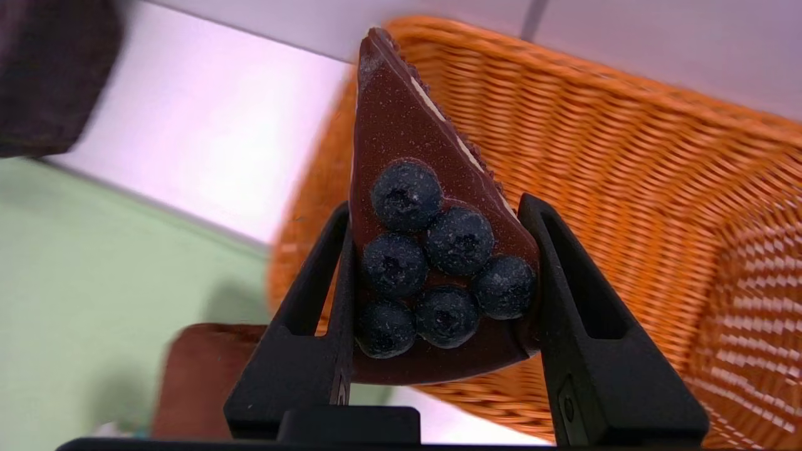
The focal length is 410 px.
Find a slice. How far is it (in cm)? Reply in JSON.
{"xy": [427, 201], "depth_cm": 10.4}
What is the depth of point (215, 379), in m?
0.226
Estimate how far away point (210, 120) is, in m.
0.336
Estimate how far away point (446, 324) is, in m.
0.106
